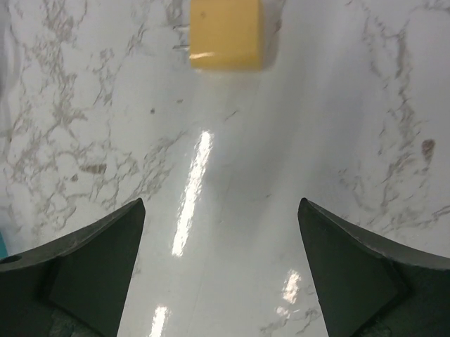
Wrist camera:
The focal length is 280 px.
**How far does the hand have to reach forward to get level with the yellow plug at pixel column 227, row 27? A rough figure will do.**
85 mm.

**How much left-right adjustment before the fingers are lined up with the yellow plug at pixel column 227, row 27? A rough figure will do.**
5 mm right.

